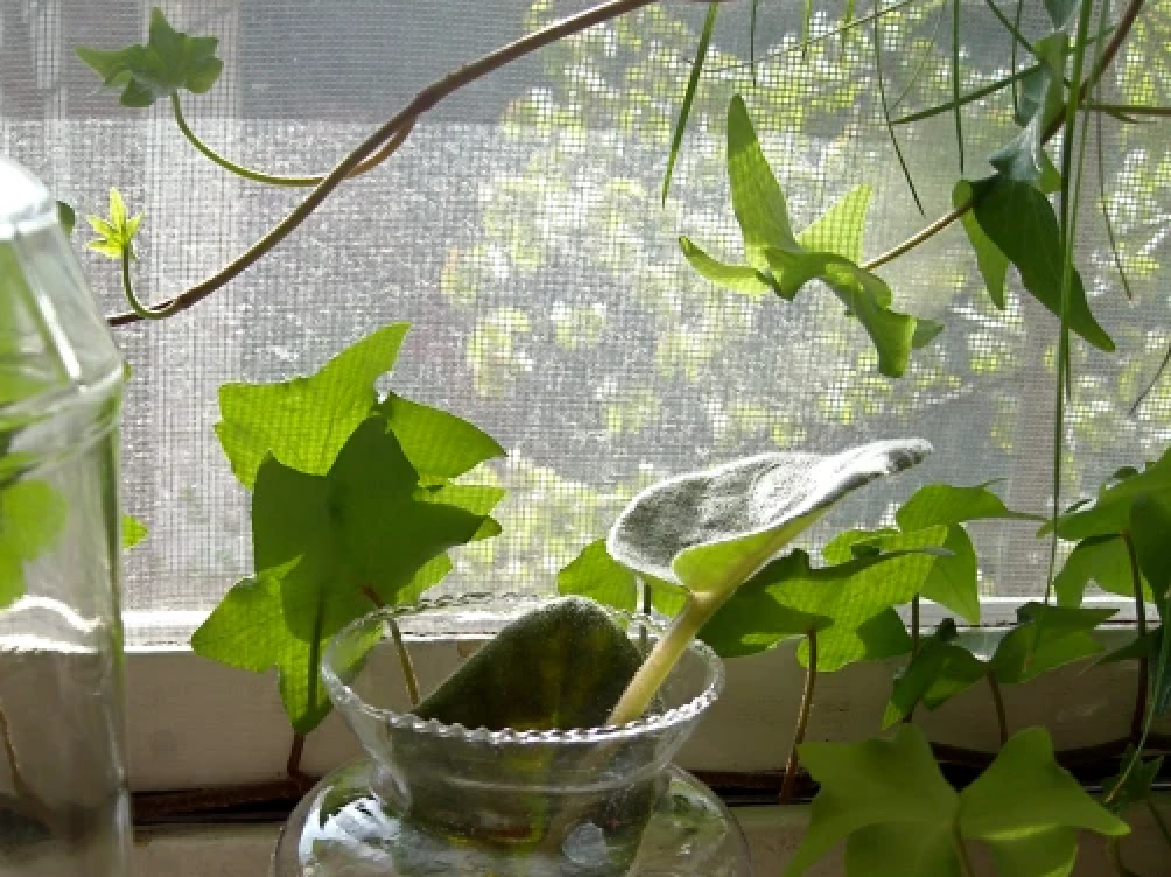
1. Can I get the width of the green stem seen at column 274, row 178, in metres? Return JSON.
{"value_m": 0.002}
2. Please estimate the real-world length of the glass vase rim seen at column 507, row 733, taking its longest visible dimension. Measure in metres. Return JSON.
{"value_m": 0.078}
